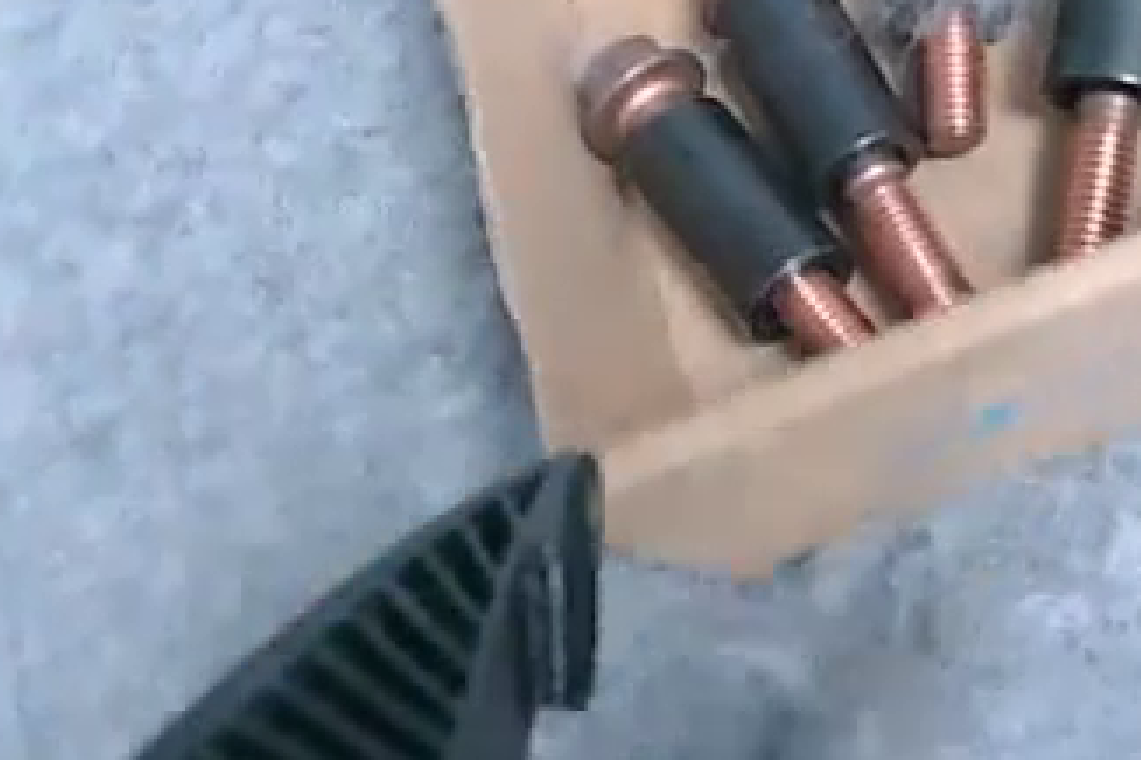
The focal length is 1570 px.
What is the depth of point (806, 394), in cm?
16.2
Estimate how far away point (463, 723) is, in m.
0.10
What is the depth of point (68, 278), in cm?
28.3
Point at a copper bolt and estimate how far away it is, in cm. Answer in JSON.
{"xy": [911, 260], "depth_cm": 20.7}
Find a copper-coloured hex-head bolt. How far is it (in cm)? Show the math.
Location: (677, 145)
Endpoints: (677, 237), (768, 167)
Apparent size = √((768 - 677)² + (237 - 167)²) = 115 px
Real size ≈ 1.6 cm
Distance = focal length × real size / apparent size = 1570 × 1.6 / 115 = 21.8 cm
